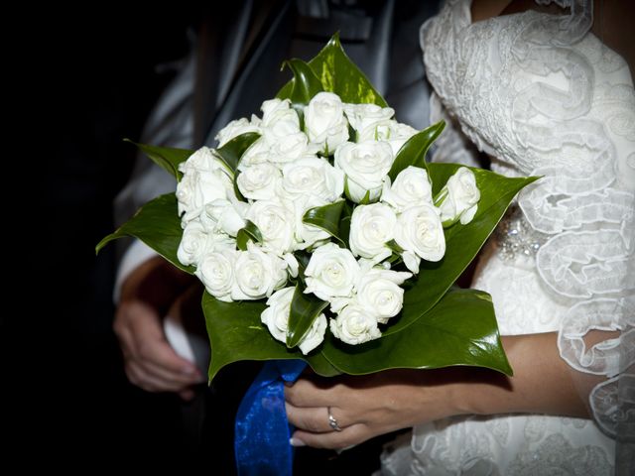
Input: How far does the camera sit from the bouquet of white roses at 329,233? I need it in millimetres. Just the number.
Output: 836
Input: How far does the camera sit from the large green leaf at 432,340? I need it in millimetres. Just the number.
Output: 854
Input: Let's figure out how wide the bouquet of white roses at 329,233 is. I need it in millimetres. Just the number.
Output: 322
